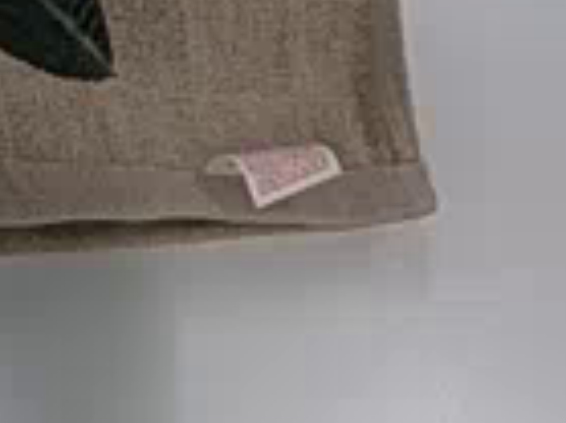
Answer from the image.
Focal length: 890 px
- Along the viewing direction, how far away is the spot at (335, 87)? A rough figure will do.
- 29 cm.
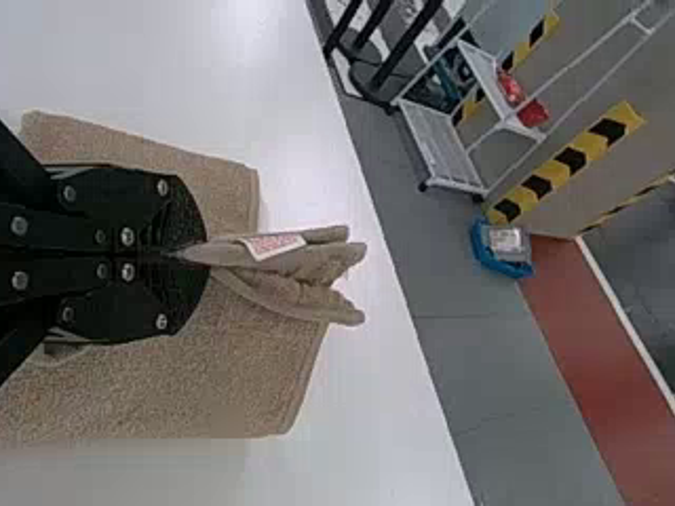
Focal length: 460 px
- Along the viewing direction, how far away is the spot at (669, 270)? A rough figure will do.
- 343 cm.
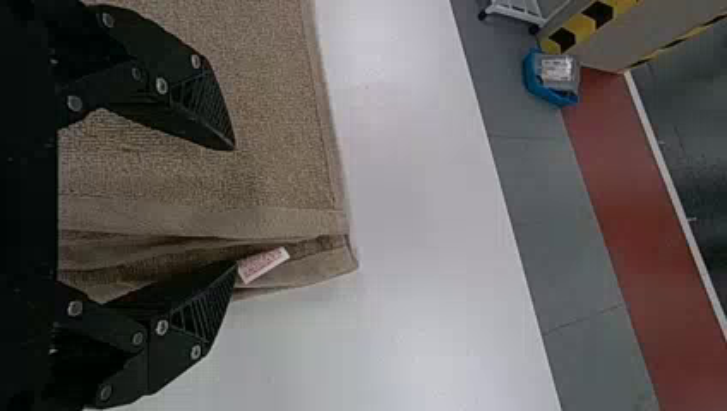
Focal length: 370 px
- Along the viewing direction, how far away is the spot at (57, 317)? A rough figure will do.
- 10 cm.
